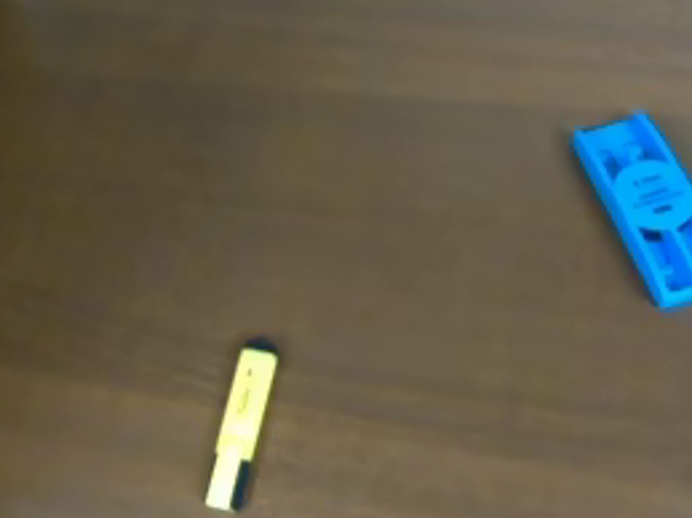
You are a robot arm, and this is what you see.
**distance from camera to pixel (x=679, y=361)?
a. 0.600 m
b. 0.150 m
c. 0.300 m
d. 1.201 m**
a. 0.600 m

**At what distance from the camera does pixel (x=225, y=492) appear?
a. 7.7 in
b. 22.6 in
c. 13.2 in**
b. 22.6 in

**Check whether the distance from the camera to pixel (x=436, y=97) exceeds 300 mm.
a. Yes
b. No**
a. Yes

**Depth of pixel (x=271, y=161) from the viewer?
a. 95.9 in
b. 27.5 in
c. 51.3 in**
b. 27.5 in

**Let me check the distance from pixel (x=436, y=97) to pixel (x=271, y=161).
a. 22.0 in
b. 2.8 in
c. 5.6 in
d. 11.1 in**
c. 5.6 in

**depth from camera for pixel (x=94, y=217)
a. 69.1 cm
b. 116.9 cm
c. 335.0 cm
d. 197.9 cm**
a. 69.1 cm

